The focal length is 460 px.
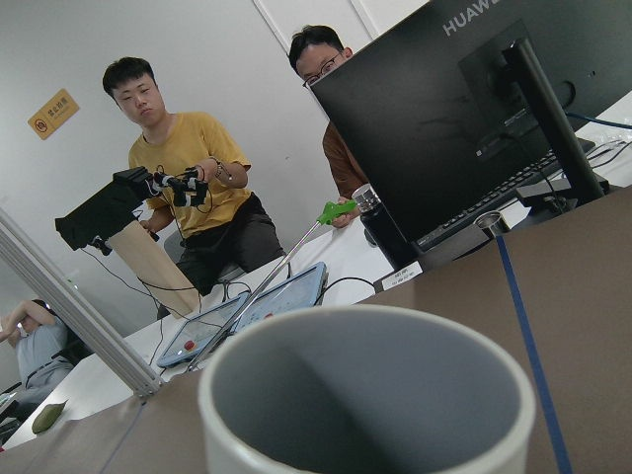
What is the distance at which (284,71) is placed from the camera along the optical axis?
8.304 ft

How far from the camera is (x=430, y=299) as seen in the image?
68.1 cm

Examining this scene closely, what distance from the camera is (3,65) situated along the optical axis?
9.143 feet

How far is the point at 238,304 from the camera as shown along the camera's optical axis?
4.566ft

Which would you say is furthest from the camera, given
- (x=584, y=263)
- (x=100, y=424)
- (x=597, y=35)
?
(x=100, y=424)

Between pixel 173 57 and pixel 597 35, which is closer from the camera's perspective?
pixel 597 35

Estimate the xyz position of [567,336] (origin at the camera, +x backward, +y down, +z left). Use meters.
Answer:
(-0.479, 0.106, -0.263)

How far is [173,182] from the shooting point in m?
1.541

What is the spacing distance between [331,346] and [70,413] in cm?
177.3

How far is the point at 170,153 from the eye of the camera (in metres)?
1.942

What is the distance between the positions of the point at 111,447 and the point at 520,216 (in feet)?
3.056

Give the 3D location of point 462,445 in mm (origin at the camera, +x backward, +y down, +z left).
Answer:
(-138, 64, -44)

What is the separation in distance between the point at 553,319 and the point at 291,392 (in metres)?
0.450

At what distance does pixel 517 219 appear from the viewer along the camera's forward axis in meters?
0.880

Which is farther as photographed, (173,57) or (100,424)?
(173,57)

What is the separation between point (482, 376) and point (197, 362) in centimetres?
118.5

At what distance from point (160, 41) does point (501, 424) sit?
2.853 meters

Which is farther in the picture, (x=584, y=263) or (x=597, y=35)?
(x=597, y=35)

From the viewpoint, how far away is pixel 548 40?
72.5 cm

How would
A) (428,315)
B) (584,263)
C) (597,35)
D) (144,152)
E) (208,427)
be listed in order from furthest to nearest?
(144,152)
(597,35)
(584,263)
(428,315)
(208,427)

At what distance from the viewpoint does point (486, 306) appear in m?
0.594

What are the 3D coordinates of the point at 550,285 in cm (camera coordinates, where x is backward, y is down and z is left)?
(-55.4, 6.1, -28.3)

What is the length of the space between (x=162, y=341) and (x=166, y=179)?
58.3 centimetres
